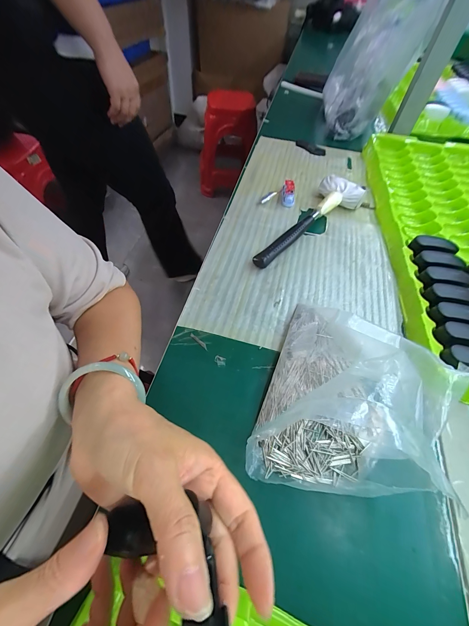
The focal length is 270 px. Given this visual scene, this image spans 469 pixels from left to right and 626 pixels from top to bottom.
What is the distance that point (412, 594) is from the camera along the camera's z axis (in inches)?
8.09

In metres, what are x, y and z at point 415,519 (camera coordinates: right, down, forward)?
(0.154, 0.176, 0.227)

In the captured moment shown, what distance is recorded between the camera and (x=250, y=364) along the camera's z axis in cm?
30.2

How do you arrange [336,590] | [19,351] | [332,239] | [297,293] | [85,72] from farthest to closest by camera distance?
1. [85,72]
2. [332,239]
3. [297,293]
4. [336,590]
5. [19,351]

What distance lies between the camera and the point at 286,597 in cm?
20.0

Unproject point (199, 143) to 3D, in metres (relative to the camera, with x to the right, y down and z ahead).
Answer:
(-0.263, -1.275, 2.005)

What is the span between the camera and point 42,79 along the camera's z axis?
622mm

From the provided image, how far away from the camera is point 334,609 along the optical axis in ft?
0.651

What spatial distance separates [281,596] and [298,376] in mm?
172

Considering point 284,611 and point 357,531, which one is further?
point 357,531

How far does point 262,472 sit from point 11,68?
0.940m

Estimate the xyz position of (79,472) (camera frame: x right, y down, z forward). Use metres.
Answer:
(-0.096, 0.098, 0.165)

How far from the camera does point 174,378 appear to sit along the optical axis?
11.50 inches

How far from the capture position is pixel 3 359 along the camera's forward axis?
0.552ft

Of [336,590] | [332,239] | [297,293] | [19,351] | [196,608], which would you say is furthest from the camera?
[332,239]

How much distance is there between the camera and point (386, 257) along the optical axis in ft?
1.315

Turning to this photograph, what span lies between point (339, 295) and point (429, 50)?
61.2cm

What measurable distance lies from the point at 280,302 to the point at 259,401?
5.17 inches

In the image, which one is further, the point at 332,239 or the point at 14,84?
the point at 14,84

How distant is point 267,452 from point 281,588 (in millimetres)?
92

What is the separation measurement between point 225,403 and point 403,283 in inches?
11.29

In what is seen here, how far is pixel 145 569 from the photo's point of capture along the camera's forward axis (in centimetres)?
14.7

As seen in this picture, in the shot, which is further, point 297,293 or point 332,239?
point 332,239
